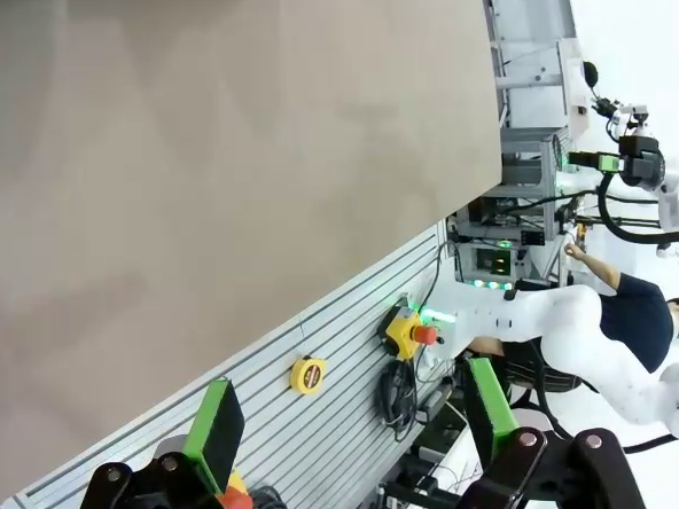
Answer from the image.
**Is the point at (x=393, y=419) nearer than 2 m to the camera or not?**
yes

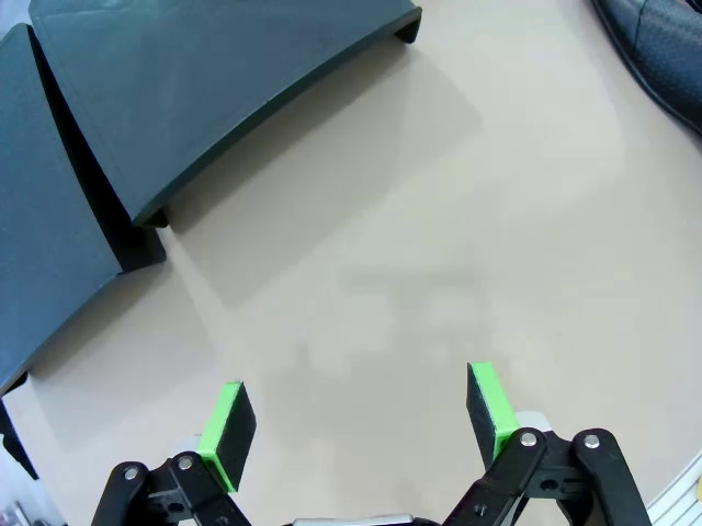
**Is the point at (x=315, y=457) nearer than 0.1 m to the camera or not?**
no

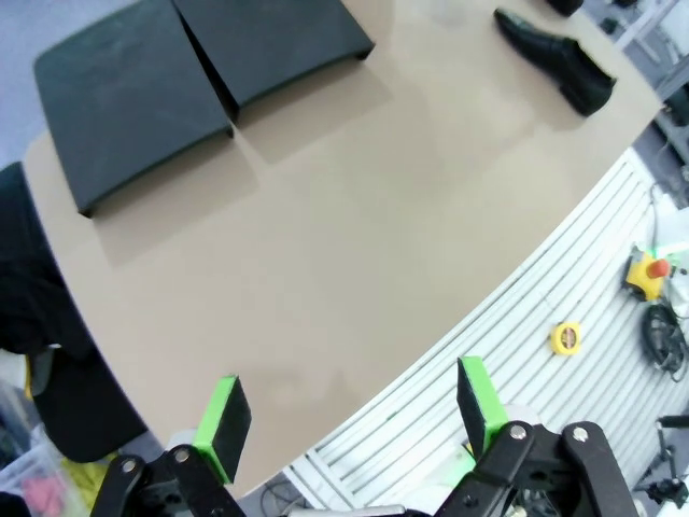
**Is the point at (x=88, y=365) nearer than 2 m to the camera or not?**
yes

